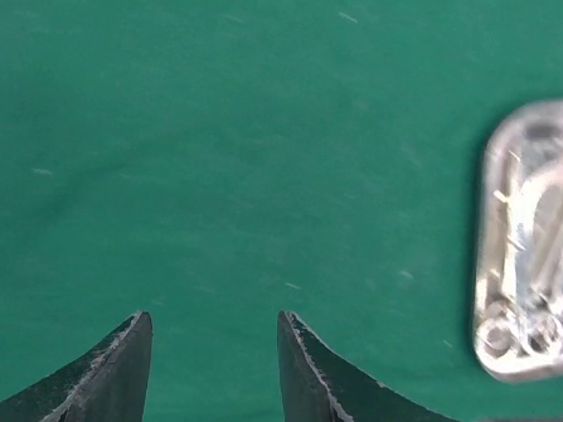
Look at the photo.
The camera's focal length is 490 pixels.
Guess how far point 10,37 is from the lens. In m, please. 0.205
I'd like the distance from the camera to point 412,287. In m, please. 0.285
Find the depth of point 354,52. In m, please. 0.251
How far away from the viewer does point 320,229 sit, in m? 0.262
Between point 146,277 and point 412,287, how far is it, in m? 0.149
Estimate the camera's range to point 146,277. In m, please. 0.238
